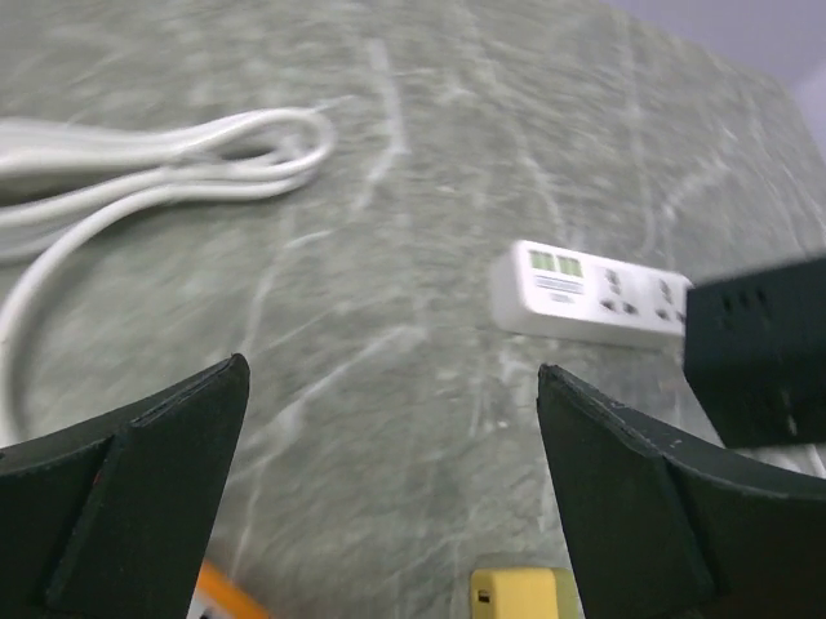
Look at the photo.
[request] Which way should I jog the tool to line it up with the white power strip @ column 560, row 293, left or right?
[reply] Right, no doubt.
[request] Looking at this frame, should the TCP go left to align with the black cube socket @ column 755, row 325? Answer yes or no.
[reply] no
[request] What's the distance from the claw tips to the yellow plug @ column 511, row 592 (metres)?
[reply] 0.142 metres away.
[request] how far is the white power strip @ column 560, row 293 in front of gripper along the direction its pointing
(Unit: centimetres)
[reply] 12.2 centimetres more.
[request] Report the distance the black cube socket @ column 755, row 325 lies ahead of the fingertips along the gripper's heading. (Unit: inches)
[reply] Roughly 1.7 inches ahead of the tips.
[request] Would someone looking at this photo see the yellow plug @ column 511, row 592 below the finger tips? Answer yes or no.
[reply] Yes.
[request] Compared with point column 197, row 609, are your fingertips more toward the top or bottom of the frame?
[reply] The fingertips are closer to the top edge than point column 197, row 609.
